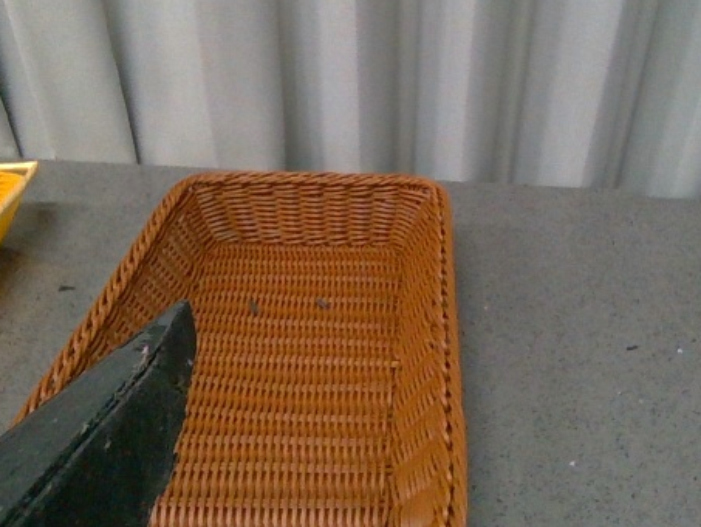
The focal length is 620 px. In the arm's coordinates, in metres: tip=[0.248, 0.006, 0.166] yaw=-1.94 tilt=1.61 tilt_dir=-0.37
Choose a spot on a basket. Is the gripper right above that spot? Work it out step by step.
Basket: pixel (310, 420)
Where the gripper would land: below the image
Gap right in the image ~ -0.063 m
Gap up in the image ~ 0.203 m
Image right, in the arm's axes = (cos(yaw), sin(yaw)) = (cos(-1.94), sin(-1.94)) = (-0.361, -0.933)
Image up, in the arm's axes = (-sin(yaw), cos(yaw)) = (0.933, -0.361)
Move = gap right * image right + gap up * image up = -0.063 * (-0.361, -0.933) + 0.203 * (0.933, -0.361) = (0.212, -0.015) m
Goal = tip + move = (0.248, 0.006) + (0.212, -0.015) = (0.460, -0.009) m
Length of the move = sqrt(0.212**2 + (-0.015)**2) = 0.213 m
Lined up (within 0.02 m)? 0.213 >= 0.02, so no
